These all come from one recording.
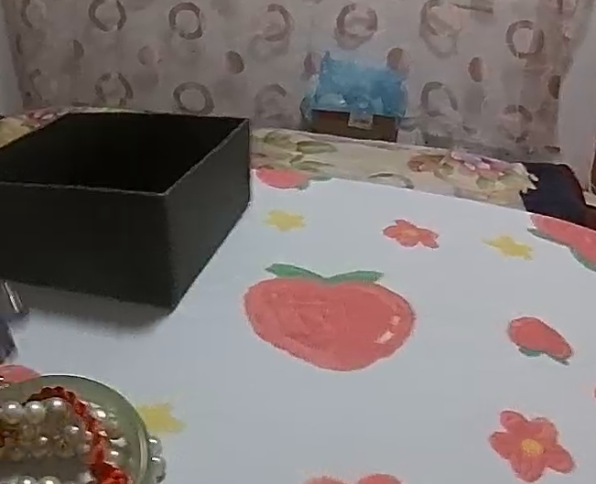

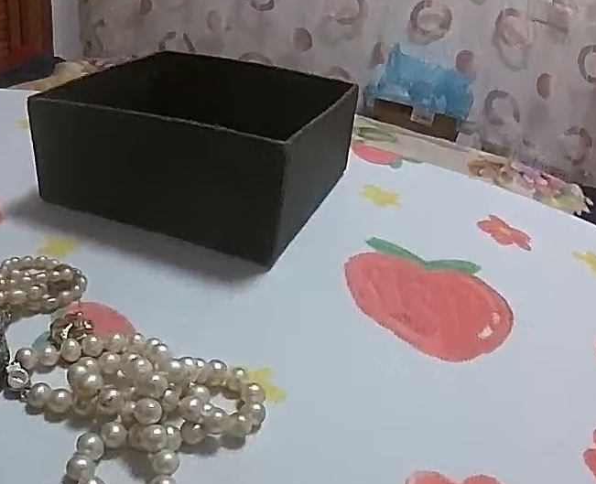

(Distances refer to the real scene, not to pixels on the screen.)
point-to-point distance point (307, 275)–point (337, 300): 1.9 cm
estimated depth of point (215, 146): 22.4 cm
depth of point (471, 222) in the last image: 32.4 cm
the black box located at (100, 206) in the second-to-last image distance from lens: 23.4 cm
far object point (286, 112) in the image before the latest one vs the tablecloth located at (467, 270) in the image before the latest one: point (286, 112) in the image before the latest one
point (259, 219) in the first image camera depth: 34.5 cm
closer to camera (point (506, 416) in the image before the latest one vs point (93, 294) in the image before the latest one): point (506, 416) in the image before the latest one
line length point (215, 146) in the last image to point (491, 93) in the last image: 203.8 cm
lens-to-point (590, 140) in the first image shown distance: 206.5 cm
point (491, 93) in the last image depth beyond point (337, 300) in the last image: 179.3 cm
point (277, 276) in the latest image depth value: 23.8 cm
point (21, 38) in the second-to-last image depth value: 211.4 cm
